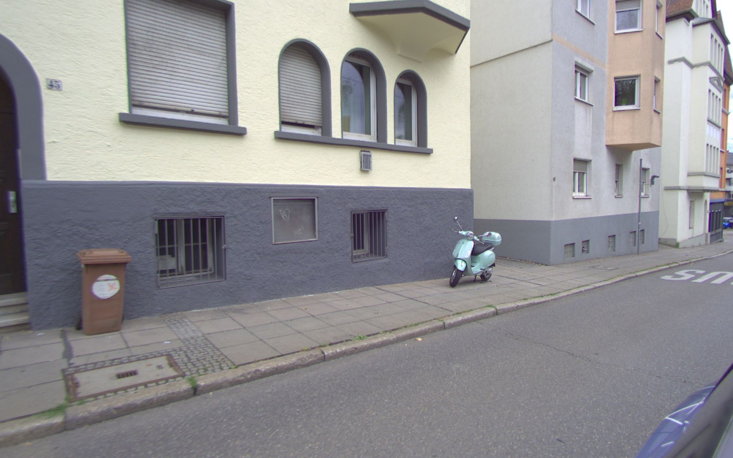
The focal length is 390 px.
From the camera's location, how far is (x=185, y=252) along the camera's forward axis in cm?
547

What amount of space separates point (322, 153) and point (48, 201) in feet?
12.9

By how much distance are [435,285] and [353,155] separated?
3.11 meters

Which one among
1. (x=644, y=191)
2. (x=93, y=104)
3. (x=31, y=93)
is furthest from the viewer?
(x=644, y=191)

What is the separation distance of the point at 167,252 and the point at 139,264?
402 mm

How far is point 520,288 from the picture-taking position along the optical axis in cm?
849

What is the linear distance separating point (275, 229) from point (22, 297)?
10.5 ft

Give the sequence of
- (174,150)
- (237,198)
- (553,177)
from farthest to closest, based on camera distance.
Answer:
(553,177)
(237,198)
(174,150)

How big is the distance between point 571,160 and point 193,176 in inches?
482

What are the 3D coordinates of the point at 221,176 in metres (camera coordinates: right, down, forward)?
(-2.17, -0.76, 5.80)

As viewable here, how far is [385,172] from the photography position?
312 inches

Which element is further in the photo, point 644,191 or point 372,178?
point 644,191

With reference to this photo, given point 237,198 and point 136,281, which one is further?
point 237,198

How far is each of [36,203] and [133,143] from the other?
1244 millimetres

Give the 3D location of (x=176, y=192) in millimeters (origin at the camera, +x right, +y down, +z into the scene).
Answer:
(-2594, -479, 5288)

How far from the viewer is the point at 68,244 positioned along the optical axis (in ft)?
14.9

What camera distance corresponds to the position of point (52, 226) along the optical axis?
443 centimetres

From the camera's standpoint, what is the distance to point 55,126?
451 cm

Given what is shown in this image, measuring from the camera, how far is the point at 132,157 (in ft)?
16.6

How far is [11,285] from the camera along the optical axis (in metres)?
4.74

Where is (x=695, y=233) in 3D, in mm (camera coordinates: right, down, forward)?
(22602, 315, 26863)

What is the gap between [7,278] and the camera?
4.71m

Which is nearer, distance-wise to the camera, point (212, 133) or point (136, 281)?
point (136, 281)
